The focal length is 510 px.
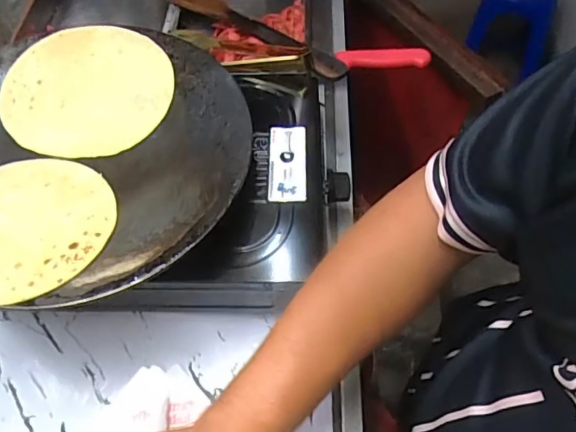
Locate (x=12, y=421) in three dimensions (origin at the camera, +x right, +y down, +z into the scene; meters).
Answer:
(-0.262, 0.195, 0.495)

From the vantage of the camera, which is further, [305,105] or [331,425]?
[305,105]

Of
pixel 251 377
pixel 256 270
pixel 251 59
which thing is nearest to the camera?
pixel 251 377

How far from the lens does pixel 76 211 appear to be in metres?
0.459

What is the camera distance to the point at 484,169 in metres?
0.342

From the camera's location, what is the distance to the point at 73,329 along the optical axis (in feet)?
1.773

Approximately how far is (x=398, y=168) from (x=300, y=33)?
34.9 cm

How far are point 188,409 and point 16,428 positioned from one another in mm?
165

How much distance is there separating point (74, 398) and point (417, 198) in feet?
1.245

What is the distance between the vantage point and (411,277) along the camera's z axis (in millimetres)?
385

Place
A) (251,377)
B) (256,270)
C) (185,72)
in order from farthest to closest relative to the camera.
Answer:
(185,72) > (256,270) > (251,377)

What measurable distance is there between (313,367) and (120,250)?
0.616ft

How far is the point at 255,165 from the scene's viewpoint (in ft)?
1.744

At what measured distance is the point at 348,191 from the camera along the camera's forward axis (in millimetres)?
562

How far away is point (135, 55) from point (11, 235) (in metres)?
0.240

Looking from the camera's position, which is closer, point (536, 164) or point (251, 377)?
point (536, 164)

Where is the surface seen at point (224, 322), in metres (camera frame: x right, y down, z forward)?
(-0.067, 0.112, 0.546)

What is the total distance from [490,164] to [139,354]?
385mm

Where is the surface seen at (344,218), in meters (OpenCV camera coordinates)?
(0.067, 0.002, 0.602)

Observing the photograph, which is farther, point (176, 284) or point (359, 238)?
point (176, 284)

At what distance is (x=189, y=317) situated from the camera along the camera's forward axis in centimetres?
54.3

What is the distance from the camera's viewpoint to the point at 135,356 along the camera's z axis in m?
0.525

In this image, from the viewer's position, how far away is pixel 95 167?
1.605 feet
